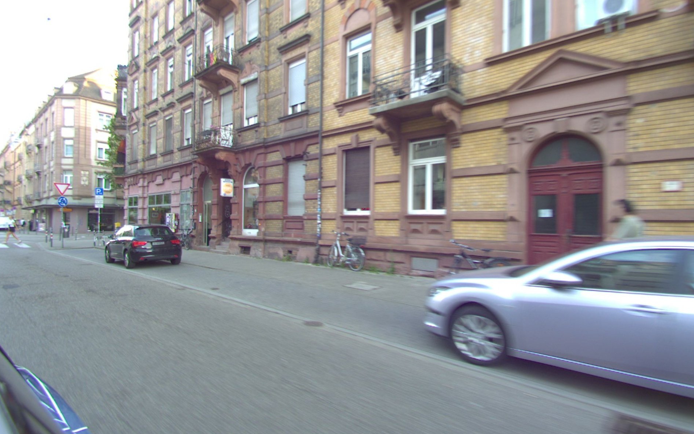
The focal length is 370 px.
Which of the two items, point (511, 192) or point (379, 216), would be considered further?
point (379, 216)

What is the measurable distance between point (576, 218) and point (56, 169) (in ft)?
168

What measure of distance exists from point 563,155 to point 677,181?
1966mm

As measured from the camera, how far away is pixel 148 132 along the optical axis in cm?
2321

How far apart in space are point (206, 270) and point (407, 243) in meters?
6.32

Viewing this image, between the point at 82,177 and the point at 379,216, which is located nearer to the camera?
the point at 379,216

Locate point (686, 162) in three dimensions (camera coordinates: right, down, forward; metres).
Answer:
(5.98, -0.93, 6.56)

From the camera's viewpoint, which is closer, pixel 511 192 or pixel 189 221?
pixel 511 192

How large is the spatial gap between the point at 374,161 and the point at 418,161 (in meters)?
1.46

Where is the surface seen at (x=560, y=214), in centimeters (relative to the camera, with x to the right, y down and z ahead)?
(464, -6, 806)

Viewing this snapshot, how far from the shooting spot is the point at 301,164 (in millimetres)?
13796

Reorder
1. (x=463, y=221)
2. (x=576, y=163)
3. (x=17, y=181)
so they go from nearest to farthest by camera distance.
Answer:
(x=576, y=163) → (x=463, y=221) → (x=17, y=181)

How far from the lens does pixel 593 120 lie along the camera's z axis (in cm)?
739

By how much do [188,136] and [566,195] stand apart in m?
18.3

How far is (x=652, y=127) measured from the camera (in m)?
6.84

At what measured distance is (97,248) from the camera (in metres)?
21.1

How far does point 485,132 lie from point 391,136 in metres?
2.58

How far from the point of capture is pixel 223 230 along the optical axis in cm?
1732

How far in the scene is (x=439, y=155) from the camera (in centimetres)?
1030

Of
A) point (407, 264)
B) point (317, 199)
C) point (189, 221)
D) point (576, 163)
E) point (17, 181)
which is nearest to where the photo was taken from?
point (576, 163)

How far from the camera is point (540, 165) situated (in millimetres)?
8338

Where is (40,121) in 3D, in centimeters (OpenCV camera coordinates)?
(-4209, -1272, 4956)

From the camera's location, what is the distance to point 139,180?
77.7 ft
